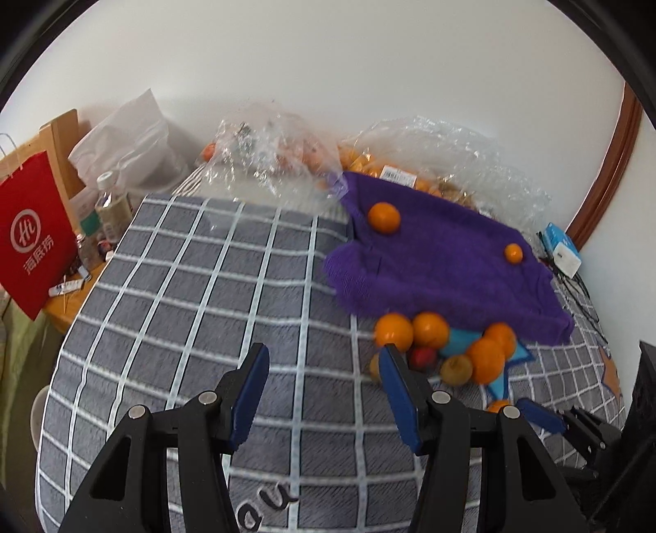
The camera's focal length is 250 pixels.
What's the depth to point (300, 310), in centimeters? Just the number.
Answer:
20.1
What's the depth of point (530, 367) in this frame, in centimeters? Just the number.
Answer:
20.5
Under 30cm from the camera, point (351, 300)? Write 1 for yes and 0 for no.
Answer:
1
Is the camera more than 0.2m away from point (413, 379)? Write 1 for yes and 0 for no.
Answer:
0
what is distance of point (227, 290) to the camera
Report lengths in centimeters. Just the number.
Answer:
20.1
